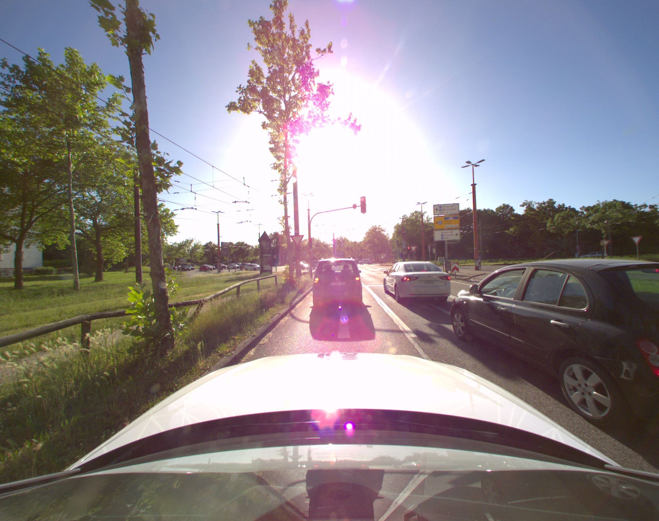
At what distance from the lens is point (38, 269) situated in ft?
116

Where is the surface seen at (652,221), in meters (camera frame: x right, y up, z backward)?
(65.11, 7.49, -50.40)

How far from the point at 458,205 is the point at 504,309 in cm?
2102

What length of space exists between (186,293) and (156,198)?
404 inches

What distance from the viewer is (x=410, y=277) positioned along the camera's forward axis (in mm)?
8299

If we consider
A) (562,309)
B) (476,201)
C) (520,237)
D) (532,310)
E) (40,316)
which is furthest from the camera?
(520,237)

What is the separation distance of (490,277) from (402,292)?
4.48 m

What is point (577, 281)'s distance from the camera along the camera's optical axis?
2.62 metres

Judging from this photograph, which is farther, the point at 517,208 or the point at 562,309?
the point at 517,208

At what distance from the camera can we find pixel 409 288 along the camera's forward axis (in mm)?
8189

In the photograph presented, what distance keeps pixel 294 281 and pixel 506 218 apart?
65.6 meters

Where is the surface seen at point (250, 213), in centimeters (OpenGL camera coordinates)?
(-751, 406, -2218)

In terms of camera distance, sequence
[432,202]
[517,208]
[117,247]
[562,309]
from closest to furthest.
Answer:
[562,309] → [432,202] → [117,247] → [517,208]

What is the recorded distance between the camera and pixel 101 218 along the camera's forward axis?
974 inches

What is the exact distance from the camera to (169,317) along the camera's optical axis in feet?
12.4

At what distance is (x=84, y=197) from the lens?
26084 millimetres

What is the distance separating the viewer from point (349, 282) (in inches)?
322

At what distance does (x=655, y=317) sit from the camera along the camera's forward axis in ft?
6.76

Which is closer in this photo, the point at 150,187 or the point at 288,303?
the point at 150,187

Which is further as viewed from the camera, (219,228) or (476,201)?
(219,228)

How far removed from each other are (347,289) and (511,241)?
7203 centimetres

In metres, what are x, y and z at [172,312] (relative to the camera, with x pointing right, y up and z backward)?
(-2.50, -0.81, -3.81)

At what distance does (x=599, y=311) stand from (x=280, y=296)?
763cm
